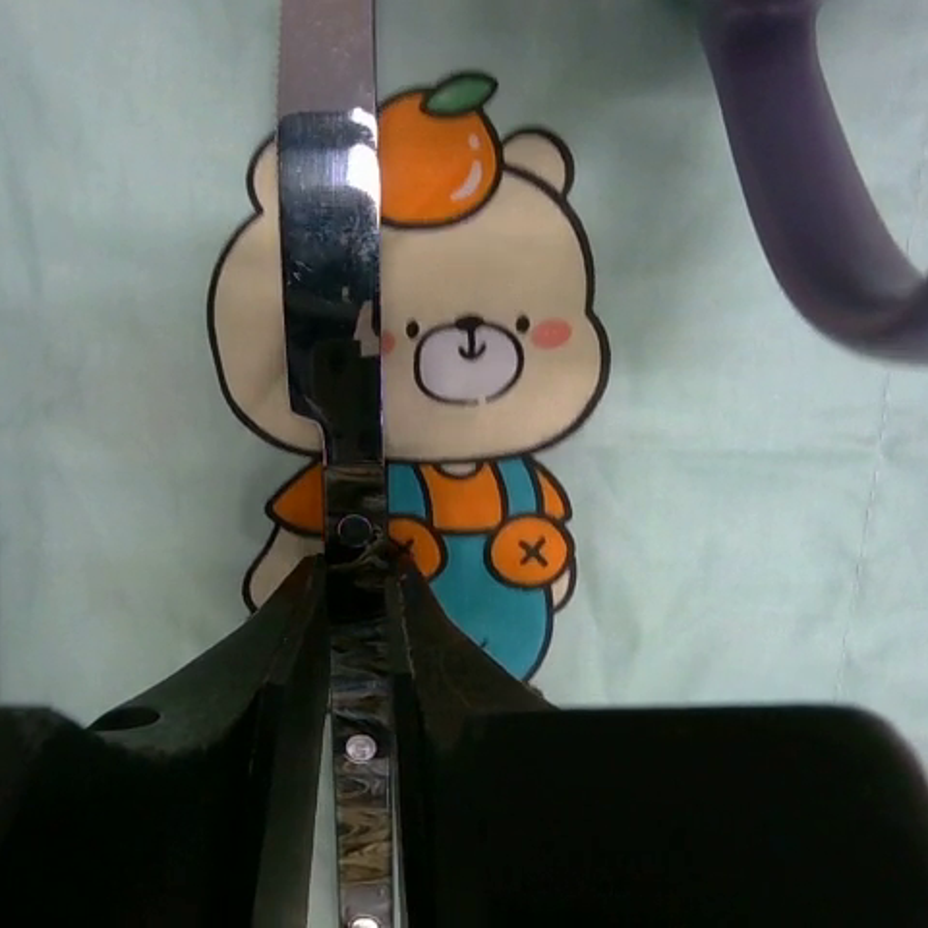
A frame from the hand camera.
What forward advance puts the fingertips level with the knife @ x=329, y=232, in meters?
The knife @ x=329, y=232: 0.029 meters.
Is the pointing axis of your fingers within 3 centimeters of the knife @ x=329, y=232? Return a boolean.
False
